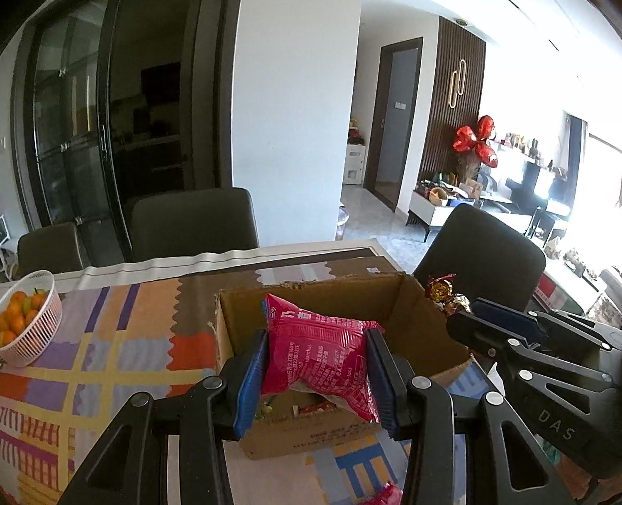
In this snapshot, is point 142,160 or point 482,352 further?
point 142,160

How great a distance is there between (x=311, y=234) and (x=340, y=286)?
125.0 cm

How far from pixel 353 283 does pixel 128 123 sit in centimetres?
366.1

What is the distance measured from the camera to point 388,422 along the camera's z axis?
66mm

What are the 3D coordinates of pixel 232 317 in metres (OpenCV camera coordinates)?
(-0.090, 0.072, 0.273)

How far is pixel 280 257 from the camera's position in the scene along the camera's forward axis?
1.939 ft

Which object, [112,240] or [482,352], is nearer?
[482,352]

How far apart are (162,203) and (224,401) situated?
698 mm

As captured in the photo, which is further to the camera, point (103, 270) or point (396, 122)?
point (396, 122)

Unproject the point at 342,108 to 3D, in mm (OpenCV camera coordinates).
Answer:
(160, -747, 1160)

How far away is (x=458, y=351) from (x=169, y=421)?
0.841 feet

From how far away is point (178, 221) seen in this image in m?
0.63

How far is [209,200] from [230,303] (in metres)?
0.48

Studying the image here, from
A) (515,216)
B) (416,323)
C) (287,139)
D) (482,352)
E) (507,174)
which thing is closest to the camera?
(482,352)

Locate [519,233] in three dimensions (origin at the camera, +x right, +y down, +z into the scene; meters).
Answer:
(0.604, -0.068, 0.559)

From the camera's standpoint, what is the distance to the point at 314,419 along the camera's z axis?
0.515 feet

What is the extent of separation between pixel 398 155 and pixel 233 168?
8.541 ft

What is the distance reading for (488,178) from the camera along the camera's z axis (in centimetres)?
266.0

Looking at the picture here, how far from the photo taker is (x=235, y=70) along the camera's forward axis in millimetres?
924

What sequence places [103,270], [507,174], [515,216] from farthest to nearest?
1. [507,174]
2. [515,216]
3. [103,270]

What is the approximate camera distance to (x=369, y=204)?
3016 mm

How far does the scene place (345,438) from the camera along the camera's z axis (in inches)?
8.86

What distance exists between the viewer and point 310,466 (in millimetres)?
220
